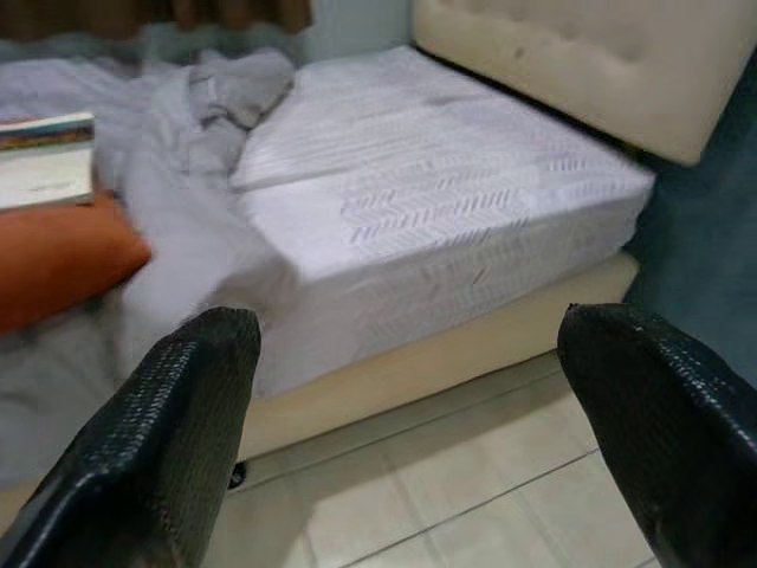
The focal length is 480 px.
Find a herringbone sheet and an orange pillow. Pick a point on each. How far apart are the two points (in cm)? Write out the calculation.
Herringbone sheet: at (421, 198), depth ≈ 81.0 cm
Orange pillow: at (64, 253), depth ≈ 48.3 cm
Gap across the image ≈ 40.6 cm
Depth gap = 81.0 − 48.3 = 32.7 cm
Total distance = √(gap across the image² + depth gap²) = √(40.6² + 32.7²) = 52.1 cm
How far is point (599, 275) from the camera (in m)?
0.969
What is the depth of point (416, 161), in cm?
90.9
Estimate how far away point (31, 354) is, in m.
0.529
